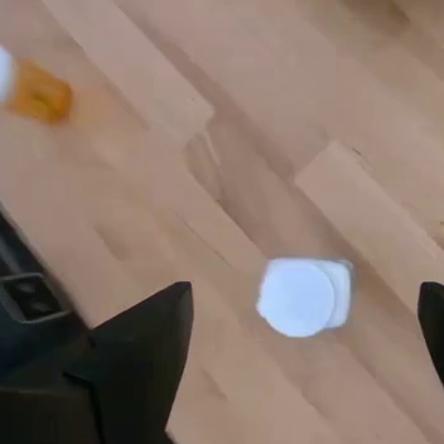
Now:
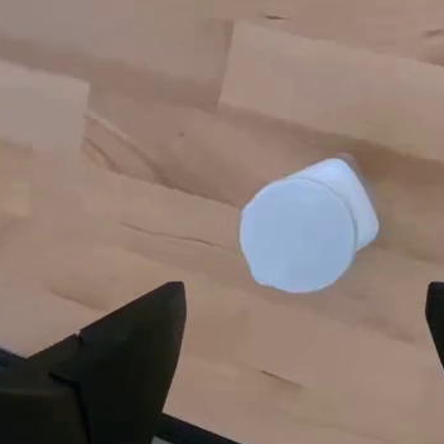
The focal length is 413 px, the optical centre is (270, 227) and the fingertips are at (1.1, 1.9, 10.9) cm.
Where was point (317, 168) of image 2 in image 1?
[331, 264]
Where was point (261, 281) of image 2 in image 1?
[263, 311]
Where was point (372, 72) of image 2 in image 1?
[398, 224]
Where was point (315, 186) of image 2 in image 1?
[326, 275]
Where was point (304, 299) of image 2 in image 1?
[269, 338]
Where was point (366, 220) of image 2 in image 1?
[341, 311]
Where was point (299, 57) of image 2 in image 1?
[359, 186]
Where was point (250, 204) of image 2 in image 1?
[278, 263]
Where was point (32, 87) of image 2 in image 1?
[175, 89]
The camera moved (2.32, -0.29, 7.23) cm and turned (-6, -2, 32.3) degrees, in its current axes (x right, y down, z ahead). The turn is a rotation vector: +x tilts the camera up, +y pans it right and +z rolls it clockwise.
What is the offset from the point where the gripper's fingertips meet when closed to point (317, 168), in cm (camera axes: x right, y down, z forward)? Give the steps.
Match in image 1: (331, 264)
Lens distortion: small
With the camera's turn undone = (331, 264) rotated by (6, 2, -32.3) degrees = (344, 180)
Disparity in x = 344 - 317 = 27 px
Pixels from centre = 344 - 270 = 74 px
Depth = (focal length · move right - pixels from centre · move ahead) / disparity = (413 · 2.32 - 74 · 7.23) / 27 = (958.16 - 535.02) / 27 = 423.14 / 27 = 15.7 cm
Right of the camera = (x - centre x) · depth / focal length = (317 - 270) · 15.7 / 413 = 1.8 cm
Down from the camera = (y - centre y) · depth / focal length = (168 - 227) · 15.7 / 413 = -2.2 cm
From the fingertips = (right, down, depth) - fingertips = (1.8, -2.2, 15.7) - (1.1, 1.9, 10.9) = (0.7, -4.1, 4.8) cm
If I closed now, would that point be between the fingertips? no
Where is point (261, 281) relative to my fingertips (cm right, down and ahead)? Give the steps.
Match in image 1: (263, 311)
Lens distortion: small
With the camera's turn undone = (263, 311) rotated by (6, 2, -32.3) degrees = (310, 256)
Disparity in x = 310 - 261 = 49 px
Pixels from centre = 310 - 270 = 40 px
Depth = (focal length · move right - pixels from centre · move ahead) / disparity = (413 · 2.32 - 40 · 7.23) / 49 = (958.16 - 289.2) / 49 = 668.96 / 49 = 13.7 cm
Right of the camera = (x - centre x) · depth / focal length = (261 - 270) · 13.7 / 413 = -0.3 cm
Down from the camera = (y - centre y) · depth / focal length = (281 - 227) · 13.7 / 413 = 1.8 cm
From the fingertips = (right, down, depth) - fingertips = (-0.3, 1.8, 13.7) - (1.1, 1.9, 10.9) = (-1.4, -0.1, 2.8) cm
If I closed now, would that point be between the fingertips? no
